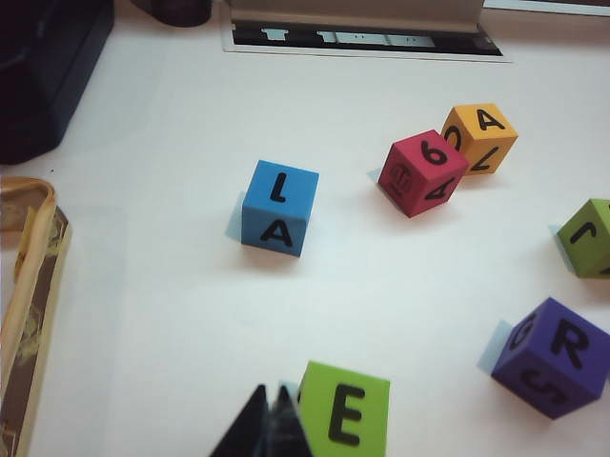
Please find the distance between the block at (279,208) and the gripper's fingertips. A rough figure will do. Approximately 23 cm
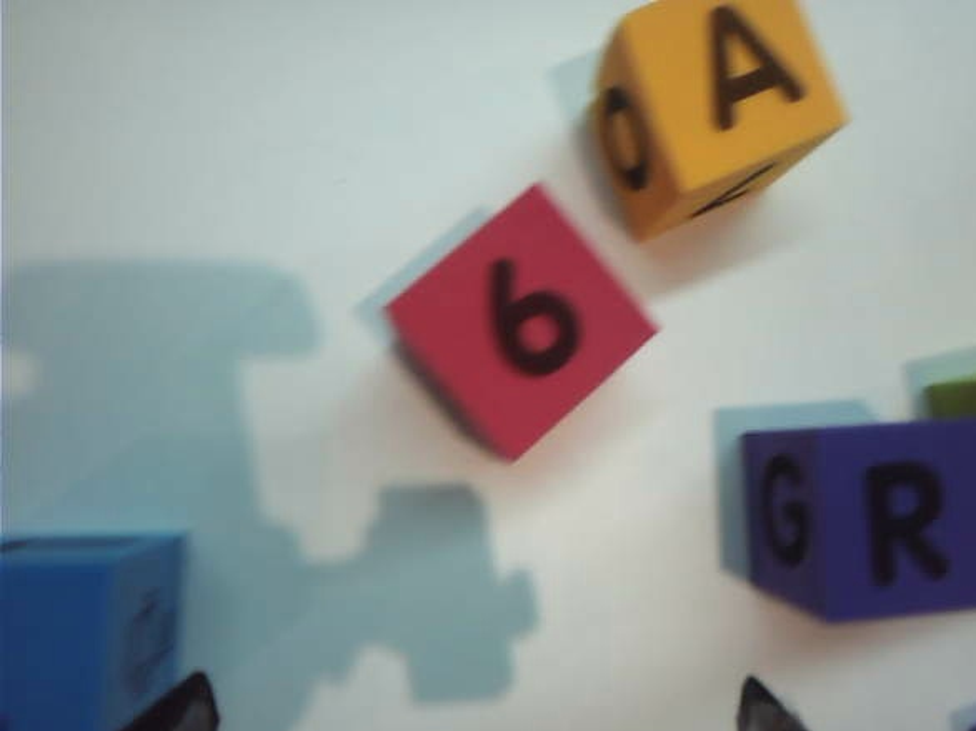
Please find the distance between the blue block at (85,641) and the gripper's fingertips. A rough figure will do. Approximately 12 cm
